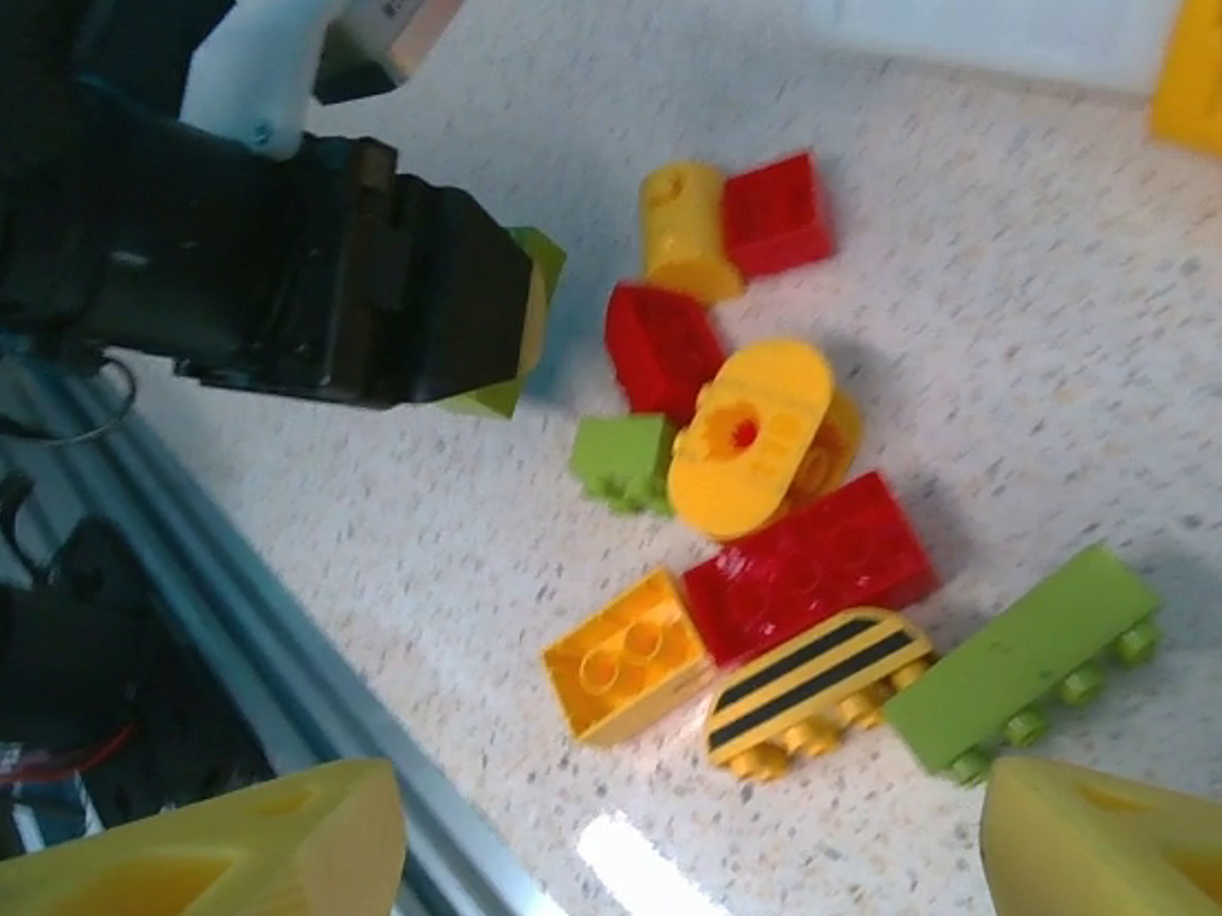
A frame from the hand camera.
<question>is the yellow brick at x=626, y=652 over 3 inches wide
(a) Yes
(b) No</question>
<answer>b</answer>
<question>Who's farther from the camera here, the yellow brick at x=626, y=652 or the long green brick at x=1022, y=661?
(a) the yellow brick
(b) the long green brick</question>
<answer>a</answer>
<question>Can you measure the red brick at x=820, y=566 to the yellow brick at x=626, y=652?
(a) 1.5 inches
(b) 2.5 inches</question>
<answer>b</answer>
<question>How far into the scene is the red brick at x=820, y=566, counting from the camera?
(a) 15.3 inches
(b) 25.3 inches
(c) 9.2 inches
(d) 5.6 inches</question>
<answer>c</answer>
